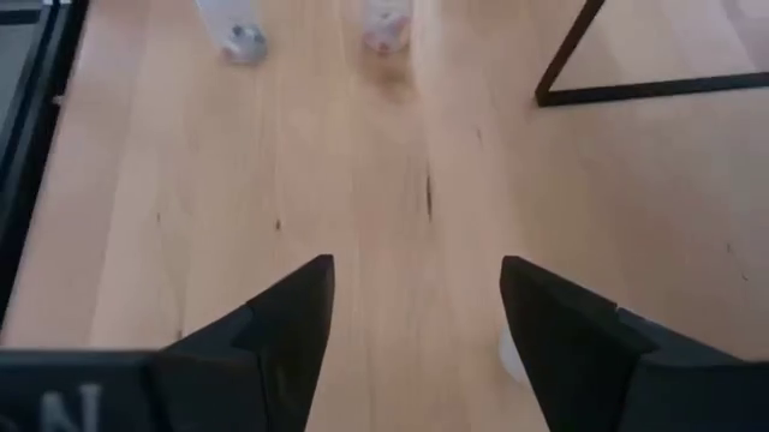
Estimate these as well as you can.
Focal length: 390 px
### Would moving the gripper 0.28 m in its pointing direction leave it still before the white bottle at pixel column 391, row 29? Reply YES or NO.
NO

